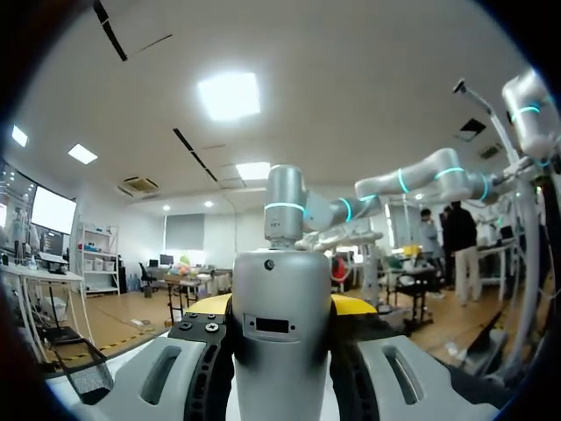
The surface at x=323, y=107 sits 1.9 m from the camera.
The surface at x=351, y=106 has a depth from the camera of 1.9 m.
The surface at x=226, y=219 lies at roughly 5.3 m from the camera.
